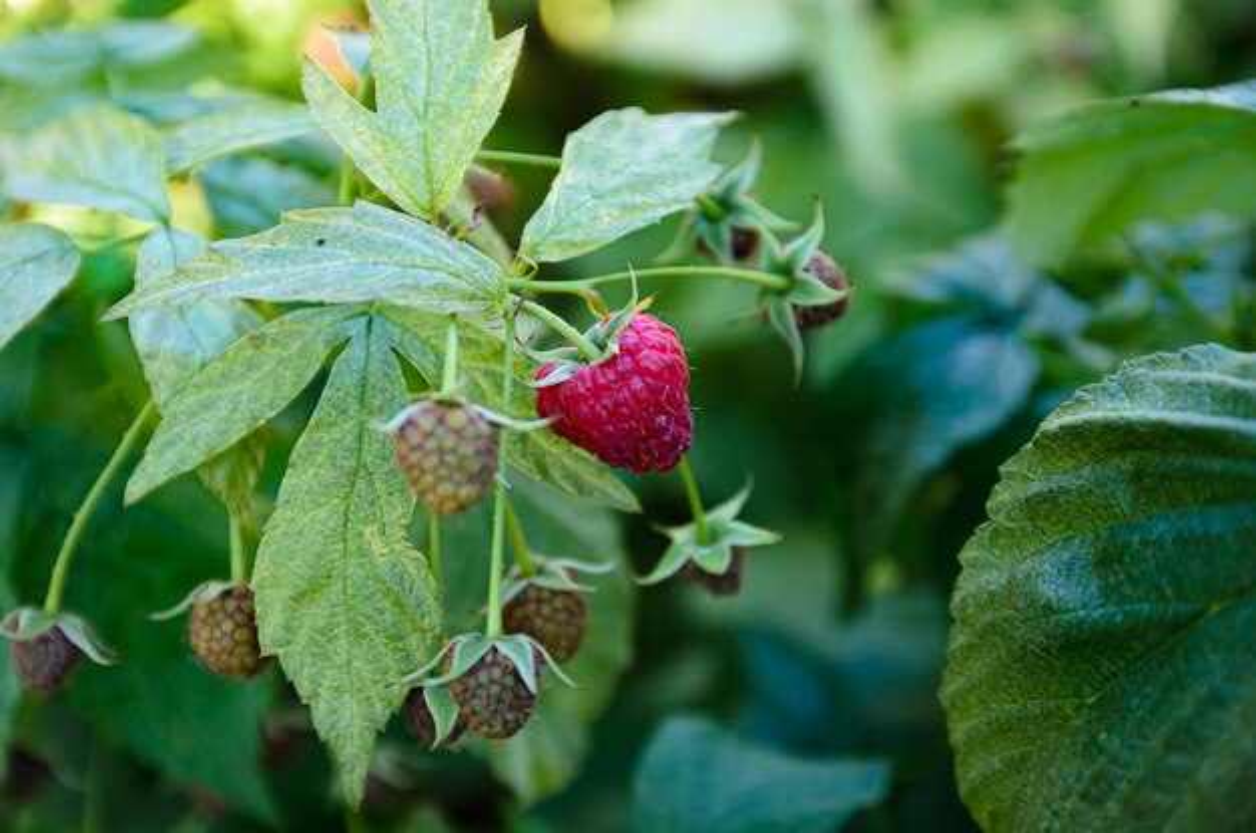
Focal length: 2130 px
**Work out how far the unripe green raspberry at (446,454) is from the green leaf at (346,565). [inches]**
Roughly 1.1 inches in a straight line.

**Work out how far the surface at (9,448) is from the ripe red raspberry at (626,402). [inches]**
Roughly 4.9 inches in a straight line.

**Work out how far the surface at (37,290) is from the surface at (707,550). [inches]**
Roughly 3.9 inches in a straight line.

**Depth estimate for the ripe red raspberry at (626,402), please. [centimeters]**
The depth is 26.5 centimeters.

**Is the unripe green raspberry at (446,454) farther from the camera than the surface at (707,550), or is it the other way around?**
The surface at (707,550) is deeper.

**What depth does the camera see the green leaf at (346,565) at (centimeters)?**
It's roughly 26.6 centimeters from the lens.

